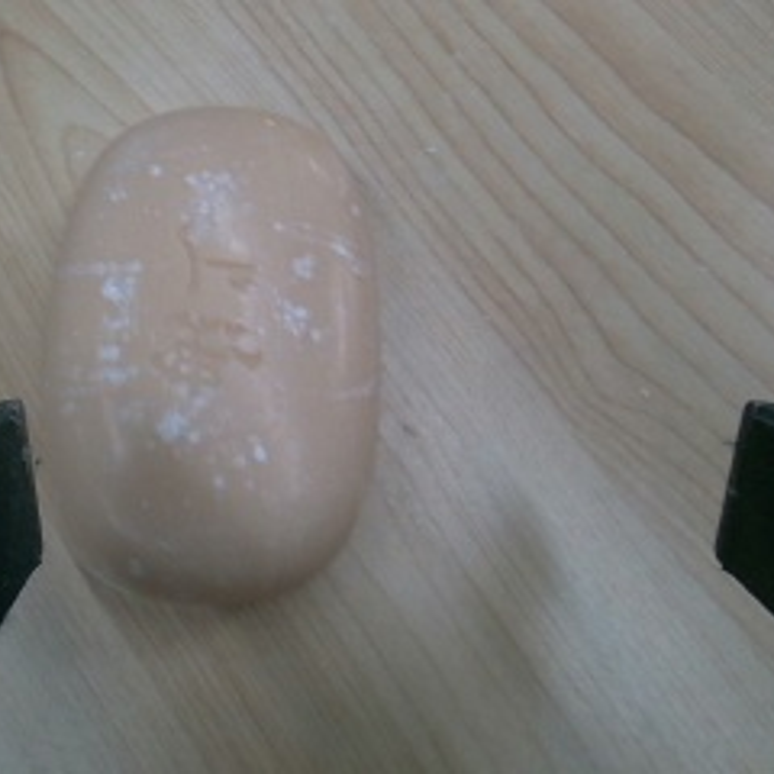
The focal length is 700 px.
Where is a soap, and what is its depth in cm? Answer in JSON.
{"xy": [211, 343], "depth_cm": 11.1}
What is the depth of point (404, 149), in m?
0.15
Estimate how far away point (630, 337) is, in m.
0.14
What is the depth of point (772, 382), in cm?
14.2
